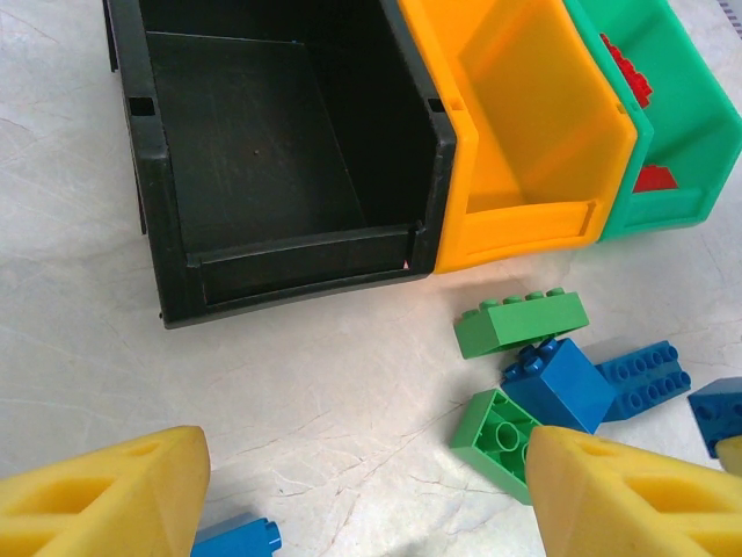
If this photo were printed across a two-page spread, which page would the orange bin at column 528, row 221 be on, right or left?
right
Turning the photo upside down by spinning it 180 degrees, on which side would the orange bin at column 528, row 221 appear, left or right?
left
